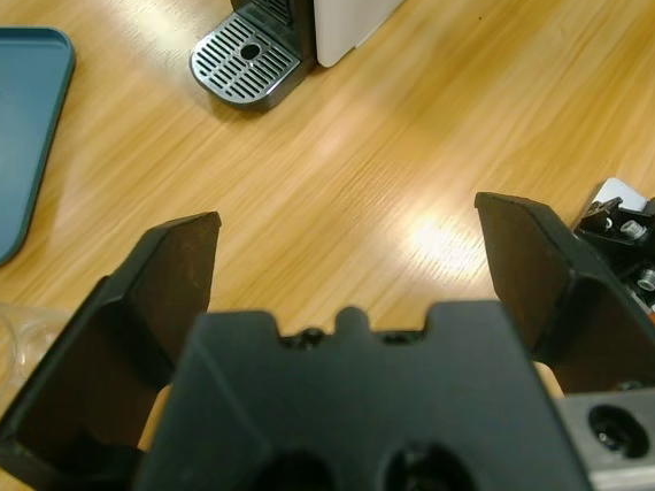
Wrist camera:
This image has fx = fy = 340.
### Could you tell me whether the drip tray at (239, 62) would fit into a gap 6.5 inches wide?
yes

